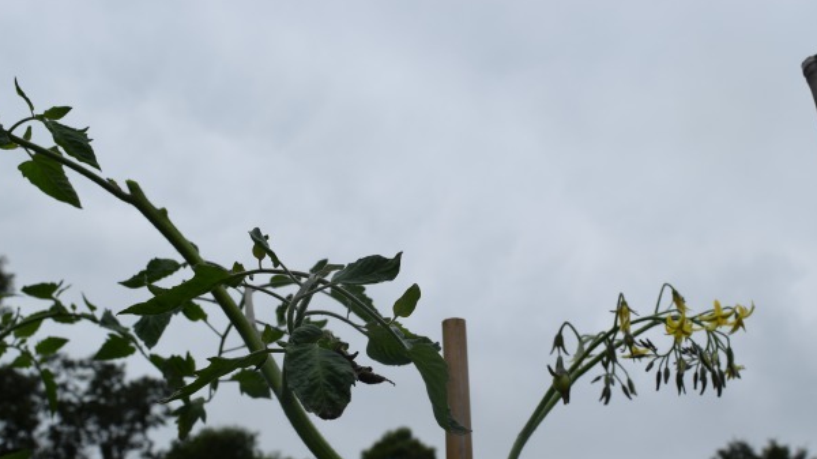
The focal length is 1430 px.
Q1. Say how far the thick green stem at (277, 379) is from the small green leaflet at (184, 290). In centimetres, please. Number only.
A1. 8.8

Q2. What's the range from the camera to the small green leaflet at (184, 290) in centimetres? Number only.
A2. 78.6

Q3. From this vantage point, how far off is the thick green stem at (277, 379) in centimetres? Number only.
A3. 84.4

